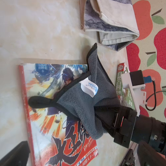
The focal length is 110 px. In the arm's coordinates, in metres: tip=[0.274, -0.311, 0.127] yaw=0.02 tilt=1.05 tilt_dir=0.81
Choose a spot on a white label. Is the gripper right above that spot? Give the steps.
White label: pixel (89, 88)
Spot straight below the gripper: (23, 129)
Error right in the picture ≈ 0.115 m
Error up in the picture ≈ 0.067 m
Picture right, in the arm's axes = (cos(yaw), sin(yaw)) = (cos(0.02), sin(0.02)) = (1.000, 0.020)
Picture up, in the arm's axes = (-sin(yaw), cos(yaw)) = (-0.020, 1.000)
Move = error right * picture right + error up * picture up = 0.115 * (1.000, 0.020) + 0.067 * (-0.020, 1.000) = (0.114, 0.069) m
New position = tip + move = (0.274, -0.311) + (0.114, 0.069) = (0.388, -0.242) m
Distance to move = sqrt(0.114^2 + 0.069^2) = 0.133 m
Lined up (within 0.02 m)? 0.133 >= 0.02, so no
